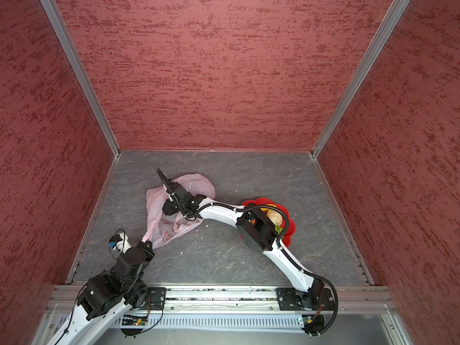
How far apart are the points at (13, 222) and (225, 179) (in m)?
0.84
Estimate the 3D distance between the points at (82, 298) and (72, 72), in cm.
85.2
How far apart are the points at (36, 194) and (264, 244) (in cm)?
74.3
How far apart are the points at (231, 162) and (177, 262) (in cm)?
59.7
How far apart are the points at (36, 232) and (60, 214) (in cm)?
11.9
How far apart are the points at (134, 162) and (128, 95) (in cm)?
37.1
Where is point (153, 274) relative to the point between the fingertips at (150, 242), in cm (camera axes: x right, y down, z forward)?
0.3, 13.8, 3.8
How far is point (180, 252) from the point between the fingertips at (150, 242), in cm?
15.2
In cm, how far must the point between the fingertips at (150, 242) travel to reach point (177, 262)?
15.3
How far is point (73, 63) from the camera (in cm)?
85.5
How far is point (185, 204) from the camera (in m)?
0.78
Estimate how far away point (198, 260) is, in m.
0.84
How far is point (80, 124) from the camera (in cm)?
92.3
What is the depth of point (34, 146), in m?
0.68
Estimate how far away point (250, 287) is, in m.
0.79
